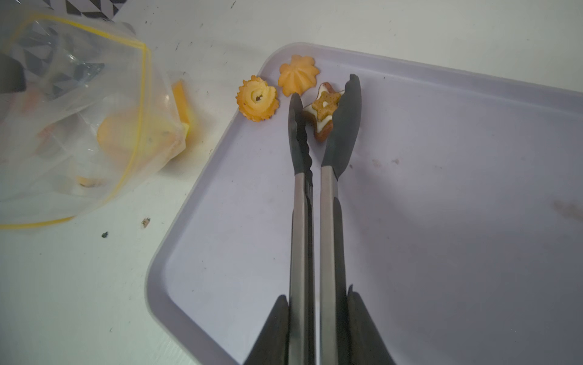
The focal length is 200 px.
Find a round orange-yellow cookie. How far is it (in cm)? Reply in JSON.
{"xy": [258, 103], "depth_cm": 20.7}
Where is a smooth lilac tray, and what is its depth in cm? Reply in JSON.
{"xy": [460, 185], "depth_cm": 15.1}
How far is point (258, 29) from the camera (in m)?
0.260
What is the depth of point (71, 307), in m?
0.203
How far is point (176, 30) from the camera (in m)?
0.303
